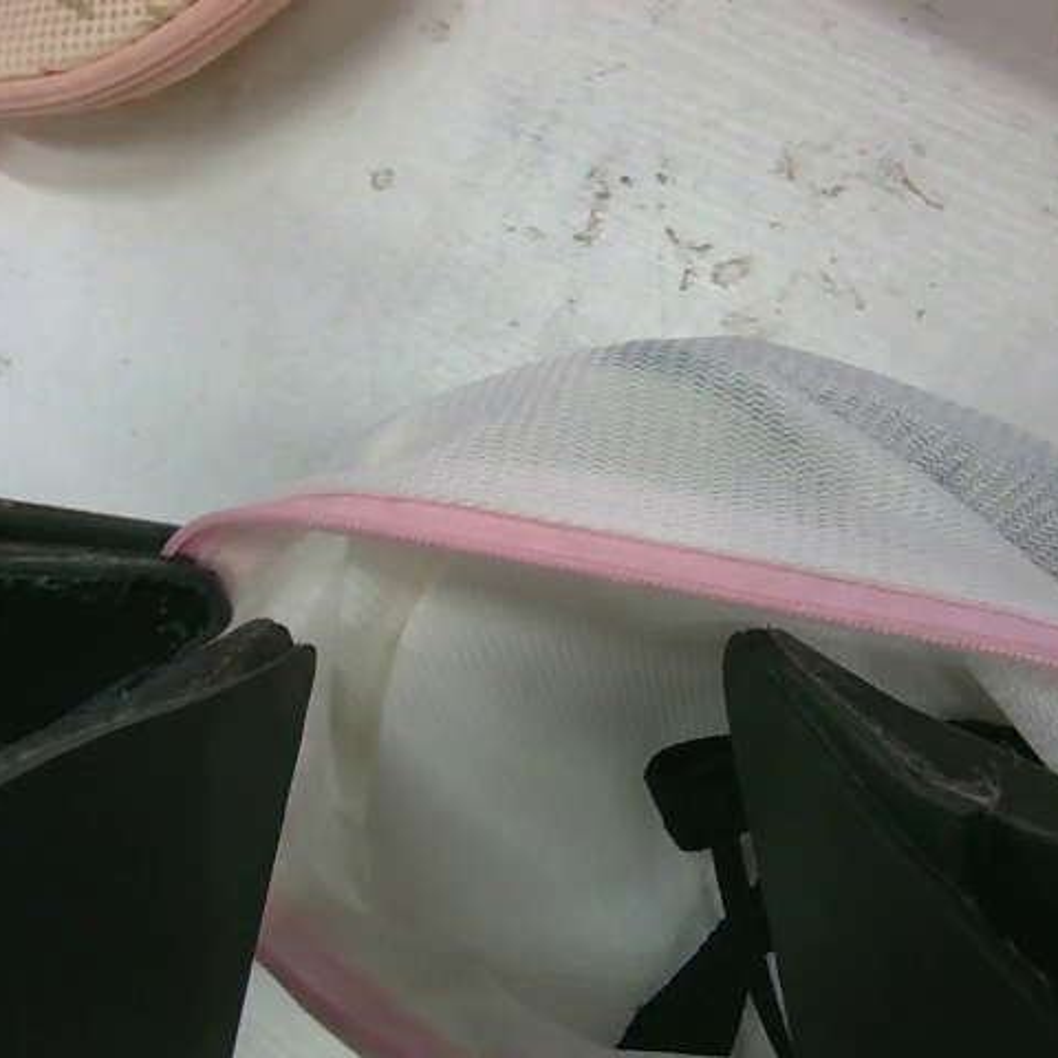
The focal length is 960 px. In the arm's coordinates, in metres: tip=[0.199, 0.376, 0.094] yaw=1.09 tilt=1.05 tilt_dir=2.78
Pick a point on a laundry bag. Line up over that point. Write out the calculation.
Laundry bag: pixel (651, 497)
Going straight down, the gripper lands at: (518, 646)
Gap right in the picture ≈ 0.025 m
Gap up in the picture ≈ 0.017 m
Picture right, in the arm's axes = (cos(yaw), sin(yaw)) = (cos(1.09), sin(1.09)) = (0.462, 0.887)
Picture up, in the arm's axes = (-sin(yaw), cos(yaw)) = (-0.887, 0.462)
Move = gap right × picture right + gap up × picture up = 0.025 × (0.462, 0.887) + 0.017 × (-0.887, 0.462) = (-0.004, 0.030) m
Target = tip + move = (0.199, 0.376) + (-0.004, 0.030) = (0.195, 0.406) m
Length of the move = √((-0.004)² + 0.030²) = 0.030 m
Lined up before moving (within 0.02 m)? 0.030 ≥ 0.02, so no
